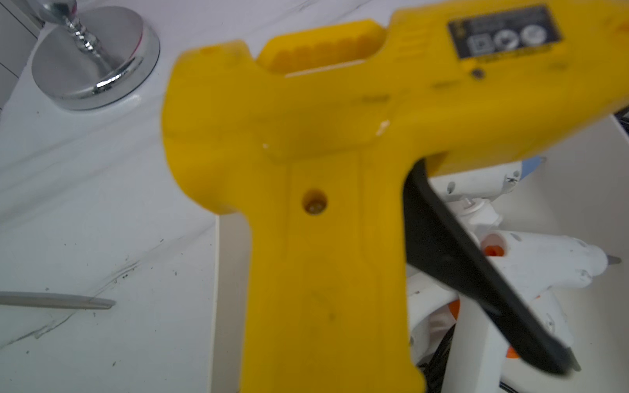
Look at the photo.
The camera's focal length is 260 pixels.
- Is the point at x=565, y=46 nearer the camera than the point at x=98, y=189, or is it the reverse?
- The point at x=565, y=46.
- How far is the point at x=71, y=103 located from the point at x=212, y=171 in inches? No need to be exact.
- 14in.
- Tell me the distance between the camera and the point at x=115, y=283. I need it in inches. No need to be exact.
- 9in.
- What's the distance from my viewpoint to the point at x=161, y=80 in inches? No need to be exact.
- 12in.
